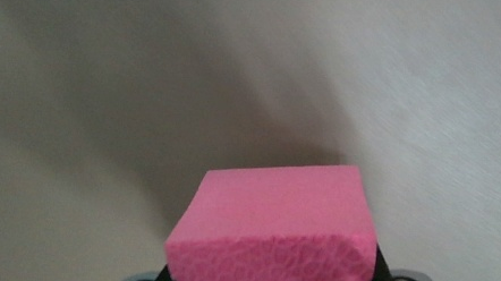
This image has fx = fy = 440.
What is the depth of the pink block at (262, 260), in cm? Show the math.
Real span: about 5.6 cm
Edges: (167, 260), (374, 260)
Apparent span = 374 - 167 = 207 px
Depth = focal length * real span / apparent span = 440 * 5.6 / 207 = 11.9 cm
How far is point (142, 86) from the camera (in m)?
0.178
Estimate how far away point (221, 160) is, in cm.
18.3
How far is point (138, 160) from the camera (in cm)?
18.2
